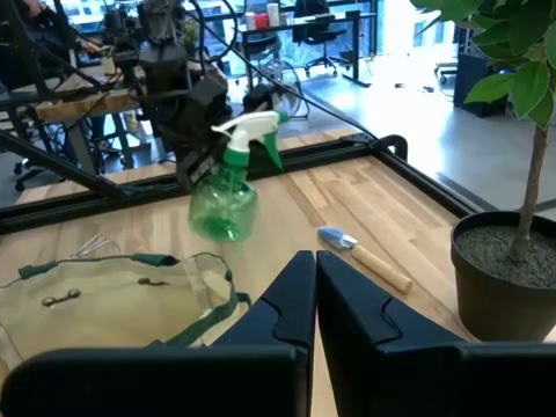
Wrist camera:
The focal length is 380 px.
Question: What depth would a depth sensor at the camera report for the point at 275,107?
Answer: 55 centimeters.

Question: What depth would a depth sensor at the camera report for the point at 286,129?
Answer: 328 centimeters.

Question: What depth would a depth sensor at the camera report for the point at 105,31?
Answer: 160 centimeters.

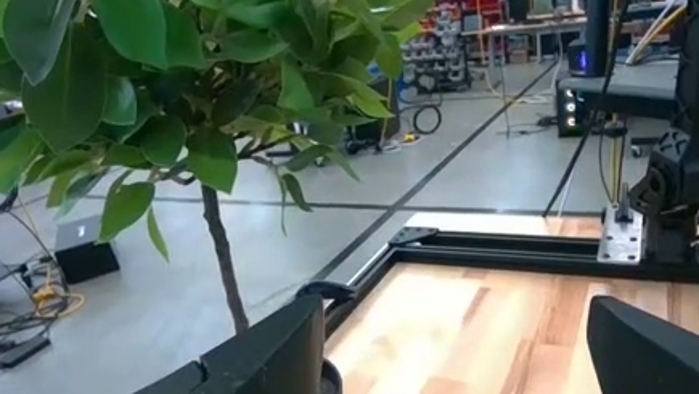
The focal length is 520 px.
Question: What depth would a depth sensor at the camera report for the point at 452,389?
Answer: 48 centimeters.

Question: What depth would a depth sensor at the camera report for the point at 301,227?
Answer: 334 centimeters.

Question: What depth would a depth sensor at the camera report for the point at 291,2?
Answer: 24 centimeters.

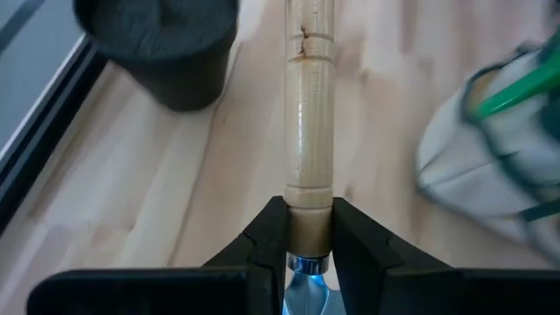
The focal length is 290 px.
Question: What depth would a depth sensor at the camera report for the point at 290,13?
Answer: 10 centimeters.

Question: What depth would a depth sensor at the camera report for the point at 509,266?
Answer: 26 centimeters.

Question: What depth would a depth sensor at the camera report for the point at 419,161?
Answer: 28 centimeters.

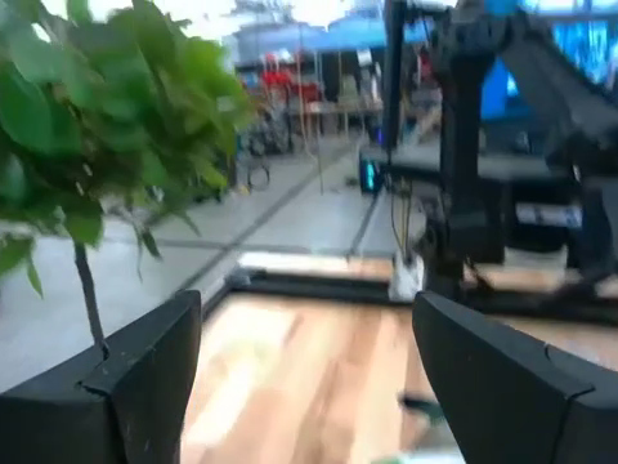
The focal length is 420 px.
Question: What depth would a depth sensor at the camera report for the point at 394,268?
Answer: 76 centimeters.

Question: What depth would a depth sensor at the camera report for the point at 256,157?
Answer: 549 centimeters.

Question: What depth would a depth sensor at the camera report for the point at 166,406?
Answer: 8 centimeters.

